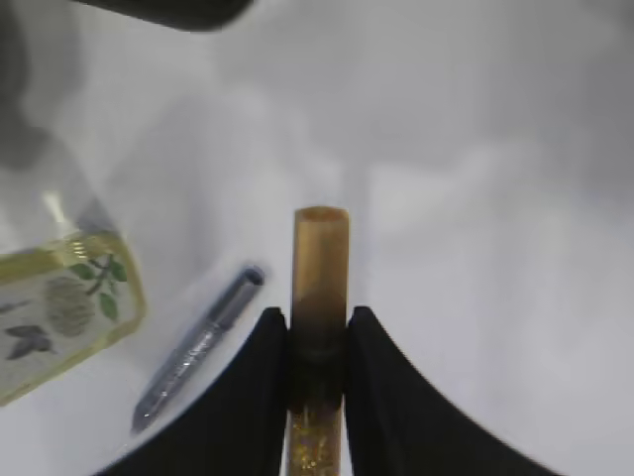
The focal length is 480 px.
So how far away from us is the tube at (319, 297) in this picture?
I'd estimate 10.5 cm.
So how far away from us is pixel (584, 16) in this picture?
I'd estimate 17.3 cm.
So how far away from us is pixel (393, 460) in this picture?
I'd estimate 6.2 cm.
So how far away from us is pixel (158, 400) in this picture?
I'd estimate 27.1 cm.
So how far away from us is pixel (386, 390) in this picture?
I'd estimate 8.1 cm.
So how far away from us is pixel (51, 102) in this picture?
I'd estimate 26.5 cm.
